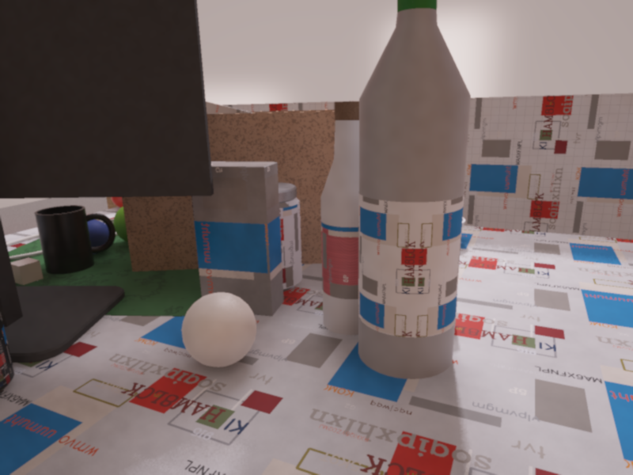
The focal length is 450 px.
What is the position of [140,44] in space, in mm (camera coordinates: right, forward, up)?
(-163, 417, 179)

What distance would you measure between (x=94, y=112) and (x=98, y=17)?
8.6cm

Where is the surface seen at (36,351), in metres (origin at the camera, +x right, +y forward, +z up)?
(-0.266, 0.427, -0.108)

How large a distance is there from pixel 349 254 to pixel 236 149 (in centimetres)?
27.0

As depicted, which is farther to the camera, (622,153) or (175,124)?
(622,153)

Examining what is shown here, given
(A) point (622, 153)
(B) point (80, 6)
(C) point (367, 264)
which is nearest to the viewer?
(C) point (367, 264)

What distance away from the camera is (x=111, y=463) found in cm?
30.2

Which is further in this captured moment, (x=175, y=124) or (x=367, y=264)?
(x=175, y=124)

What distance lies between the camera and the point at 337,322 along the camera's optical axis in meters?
0.465

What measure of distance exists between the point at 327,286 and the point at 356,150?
0.462 ft

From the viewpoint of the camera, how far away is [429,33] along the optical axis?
1.093ft

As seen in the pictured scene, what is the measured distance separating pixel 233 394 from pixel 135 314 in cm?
20.9

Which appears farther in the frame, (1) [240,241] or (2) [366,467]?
(1) [240,241]

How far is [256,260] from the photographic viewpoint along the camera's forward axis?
49.4 cm

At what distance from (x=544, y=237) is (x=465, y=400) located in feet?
1.722

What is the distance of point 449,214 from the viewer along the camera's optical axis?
354mm

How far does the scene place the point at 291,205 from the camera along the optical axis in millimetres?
552

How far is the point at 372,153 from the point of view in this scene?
35.2 cm

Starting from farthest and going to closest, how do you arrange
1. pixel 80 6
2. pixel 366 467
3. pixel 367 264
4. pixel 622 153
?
pixel 622 153, pixel 80 6, pixel 367 264, pixel 366 467

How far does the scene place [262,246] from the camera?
0.488 meters

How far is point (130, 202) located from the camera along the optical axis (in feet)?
2.075

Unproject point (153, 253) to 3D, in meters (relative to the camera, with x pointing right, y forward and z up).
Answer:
(-0.237, 0.655, -0.024)

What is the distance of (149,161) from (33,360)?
0.218 meters
